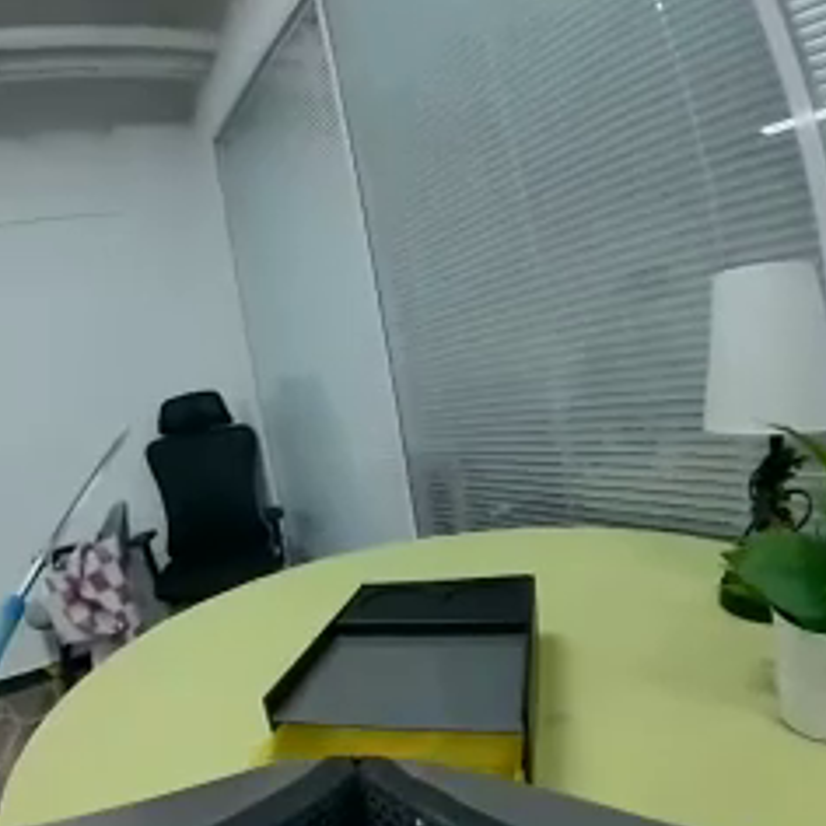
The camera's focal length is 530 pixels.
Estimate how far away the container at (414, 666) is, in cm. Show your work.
Actual size ≈ 21.0 cm
Opposite edges: (281, 677), (533, 677)
Size in pixels = 533 - 281 = 252 px
Distance = focal length × actual size / size in pixels = 530 × 21.0 / 252 = 44.2 cm
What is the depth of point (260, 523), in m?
2.373
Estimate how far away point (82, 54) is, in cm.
170.0
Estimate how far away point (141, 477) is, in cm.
234.3
